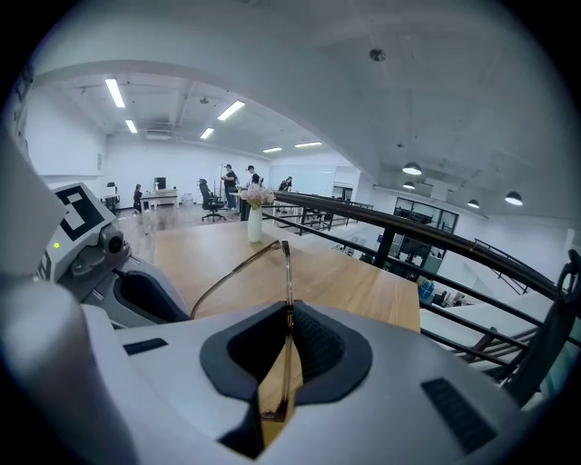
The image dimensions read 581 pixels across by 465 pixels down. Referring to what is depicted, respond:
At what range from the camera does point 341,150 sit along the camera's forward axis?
2.87 m

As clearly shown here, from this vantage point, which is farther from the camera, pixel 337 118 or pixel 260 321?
pixel 337 118

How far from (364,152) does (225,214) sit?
4.82 meters

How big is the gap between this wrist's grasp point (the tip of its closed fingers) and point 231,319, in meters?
0.05

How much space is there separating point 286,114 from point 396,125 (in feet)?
9.22

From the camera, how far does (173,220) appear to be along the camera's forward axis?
3.31m

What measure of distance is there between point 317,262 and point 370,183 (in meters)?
6.26

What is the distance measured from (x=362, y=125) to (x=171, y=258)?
414.5 cm

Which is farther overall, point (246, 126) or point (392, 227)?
point (246, 126)

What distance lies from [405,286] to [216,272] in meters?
0.75

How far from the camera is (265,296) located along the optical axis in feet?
1.21

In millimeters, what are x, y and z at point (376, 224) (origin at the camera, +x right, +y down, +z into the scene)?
(465, -49, 681)

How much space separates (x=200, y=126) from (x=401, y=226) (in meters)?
6.31

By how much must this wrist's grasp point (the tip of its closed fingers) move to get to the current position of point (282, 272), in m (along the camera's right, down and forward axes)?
(-0.024, 0.089, 0.390)

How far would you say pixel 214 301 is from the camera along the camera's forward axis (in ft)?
1.03

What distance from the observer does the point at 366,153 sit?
11.522 ft

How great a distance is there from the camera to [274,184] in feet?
19.30

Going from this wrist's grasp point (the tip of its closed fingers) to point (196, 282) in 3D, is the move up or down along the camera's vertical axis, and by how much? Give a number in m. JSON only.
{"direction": "down", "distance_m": 0.099}

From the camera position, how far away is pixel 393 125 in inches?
92.87

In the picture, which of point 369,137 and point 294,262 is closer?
point 294,262

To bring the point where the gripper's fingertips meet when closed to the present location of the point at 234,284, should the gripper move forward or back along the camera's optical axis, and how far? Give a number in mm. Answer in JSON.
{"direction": "forward", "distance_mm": 286}

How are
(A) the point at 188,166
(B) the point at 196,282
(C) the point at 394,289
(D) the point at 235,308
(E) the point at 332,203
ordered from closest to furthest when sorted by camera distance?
(D) the point at 235,308 → (B) the point at 196,282 → (C) the point at 394,289 → (E) the point at 332,203 → (A) the point at 188,166

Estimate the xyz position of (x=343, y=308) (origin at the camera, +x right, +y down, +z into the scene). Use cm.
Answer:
(15.0, 21.4, 35.2)

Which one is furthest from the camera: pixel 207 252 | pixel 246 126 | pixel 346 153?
pixel 246 126

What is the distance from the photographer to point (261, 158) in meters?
5.97

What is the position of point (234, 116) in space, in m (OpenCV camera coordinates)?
(-1.780, -3.685, 3.366)

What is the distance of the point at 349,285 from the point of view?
1.504 feet
